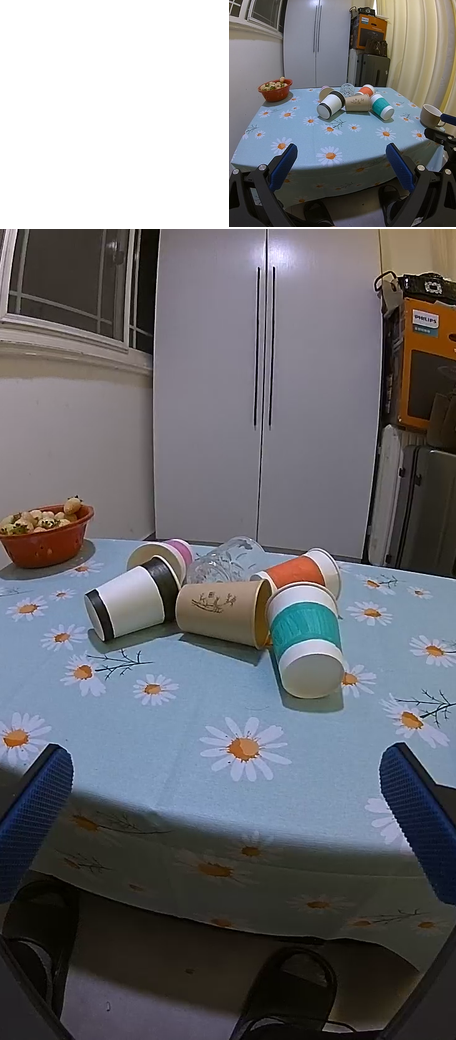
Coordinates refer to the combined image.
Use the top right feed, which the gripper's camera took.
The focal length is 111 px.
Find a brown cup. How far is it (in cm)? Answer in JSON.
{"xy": [356, 105], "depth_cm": 39.5}
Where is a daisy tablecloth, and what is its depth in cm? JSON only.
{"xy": [324, 137], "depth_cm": 29.9}
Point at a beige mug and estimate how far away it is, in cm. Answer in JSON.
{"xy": [431, 115], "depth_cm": 32.2}
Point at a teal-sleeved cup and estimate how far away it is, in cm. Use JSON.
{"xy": [381, 106], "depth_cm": 37.4}
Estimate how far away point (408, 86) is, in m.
1.080
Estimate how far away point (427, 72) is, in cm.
76.7
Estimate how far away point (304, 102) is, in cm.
47.2
